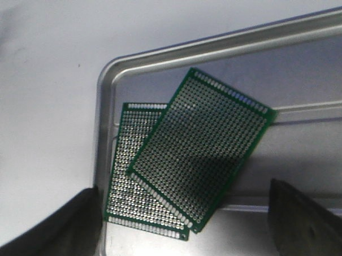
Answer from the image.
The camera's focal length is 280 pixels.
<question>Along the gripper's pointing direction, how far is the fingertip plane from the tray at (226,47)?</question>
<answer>Roughly 3.2 inches</answer>
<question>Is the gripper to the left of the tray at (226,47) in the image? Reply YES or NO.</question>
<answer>YES</answer>
